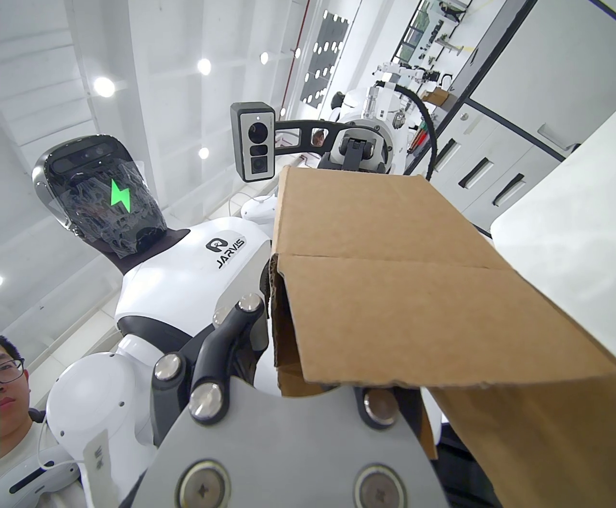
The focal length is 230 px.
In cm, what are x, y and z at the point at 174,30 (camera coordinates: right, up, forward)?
(-201.9, 339.1, 344.4)

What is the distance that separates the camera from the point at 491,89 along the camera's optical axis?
66.3 cm

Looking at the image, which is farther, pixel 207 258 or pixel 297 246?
pixel 207 258

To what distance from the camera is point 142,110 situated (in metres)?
3.598

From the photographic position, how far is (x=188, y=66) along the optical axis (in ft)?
12.897

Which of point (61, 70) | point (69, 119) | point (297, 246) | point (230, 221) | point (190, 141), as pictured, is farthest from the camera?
point (190, 141)

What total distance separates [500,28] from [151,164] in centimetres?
489.8

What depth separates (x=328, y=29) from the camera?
585.3cm

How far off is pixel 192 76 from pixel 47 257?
12.517 feet

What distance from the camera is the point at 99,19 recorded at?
105.23 inches

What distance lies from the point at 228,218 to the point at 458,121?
0.811 m

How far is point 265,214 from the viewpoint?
23.10 inches

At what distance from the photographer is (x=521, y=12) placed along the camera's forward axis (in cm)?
53.2

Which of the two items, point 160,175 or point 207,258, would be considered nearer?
point 207,258

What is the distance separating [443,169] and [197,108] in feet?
16.511

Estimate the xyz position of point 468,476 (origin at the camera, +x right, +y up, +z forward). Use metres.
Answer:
(0.480, -0.669, 0.590)

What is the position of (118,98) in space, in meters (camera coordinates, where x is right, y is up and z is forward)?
(-2.791, 2.208, 3.342)

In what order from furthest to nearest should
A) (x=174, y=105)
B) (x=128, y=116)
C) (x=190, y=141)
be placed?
(x=190, y=141) > (x=174, y=105) > (x=128, y=116)

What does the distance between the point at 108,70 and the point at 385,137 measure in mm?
4619

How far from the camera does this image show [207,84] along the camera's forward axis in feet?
14.447

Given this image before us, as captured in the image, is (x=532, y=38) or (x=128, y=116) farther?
(x=128, y=116)

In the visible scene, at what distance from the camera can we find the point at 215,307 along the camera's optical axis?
0.342 metres

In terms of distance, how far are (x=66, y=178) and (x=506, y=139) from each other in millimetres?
1129
